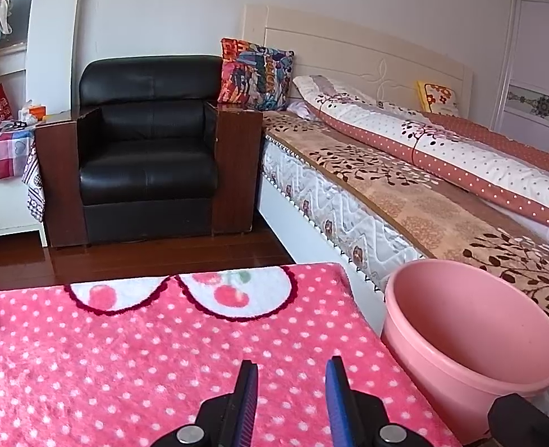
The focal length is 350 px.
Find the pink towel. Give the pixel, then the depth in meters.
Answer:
(108, 386), 0.226 meters

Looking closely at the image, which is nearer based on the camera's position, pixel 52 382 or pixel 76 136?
pixel 52 382

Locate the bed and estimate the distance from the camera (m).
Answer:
[429, 202], 0.692 m

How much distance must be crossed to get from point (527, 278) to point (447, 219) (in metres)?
0.21

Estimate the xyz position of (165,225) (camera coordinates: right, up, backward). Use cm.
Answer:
(-44.9, 0.0, -138.0)

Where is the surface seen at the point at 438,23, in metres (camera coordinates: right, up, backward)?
(1.161, 1.539, -2.051)

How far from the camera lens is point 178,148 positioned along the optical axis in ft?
4.64

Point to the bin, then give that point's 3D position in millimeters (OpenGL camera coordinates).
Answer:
[469, 335], at (271, -147, -405)

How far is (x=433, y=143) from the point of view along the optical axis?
87.9cm

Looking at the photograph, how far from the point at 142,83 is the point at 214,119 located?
1.849ft

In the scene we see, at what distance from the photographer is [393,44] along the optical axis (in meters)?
1.99

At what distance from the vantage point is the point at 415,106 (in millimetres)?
2173

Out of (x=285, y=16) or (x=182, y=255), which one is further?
(x=285, y=16)

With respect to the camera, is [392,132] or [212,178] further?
[212,178]

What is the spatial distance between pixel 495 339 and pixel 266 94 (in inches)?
63.51

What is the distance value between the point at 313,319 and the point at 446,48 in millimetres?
2647

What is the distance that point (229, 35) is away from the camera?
175.5cm

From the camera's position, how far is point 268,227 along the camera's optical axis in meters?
1.57

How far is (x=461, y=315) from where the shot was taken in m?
0.41

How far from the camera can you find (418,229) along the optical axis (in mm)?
610
